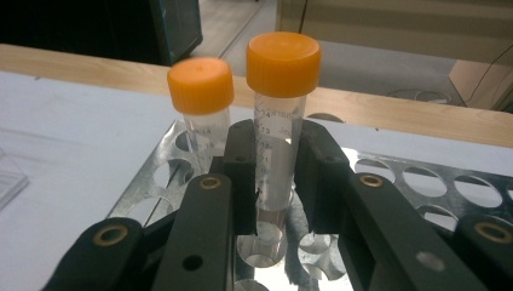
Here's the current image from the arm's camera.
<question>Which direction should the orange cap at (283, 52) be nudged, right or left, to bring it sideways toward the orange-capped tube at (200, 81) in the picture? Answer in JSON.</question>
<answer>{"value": "left"}</answer>
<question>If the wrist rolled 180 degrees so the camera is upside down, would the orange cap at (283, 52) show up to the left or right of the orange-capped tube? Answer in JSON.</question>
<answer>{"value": "left"}</answer>
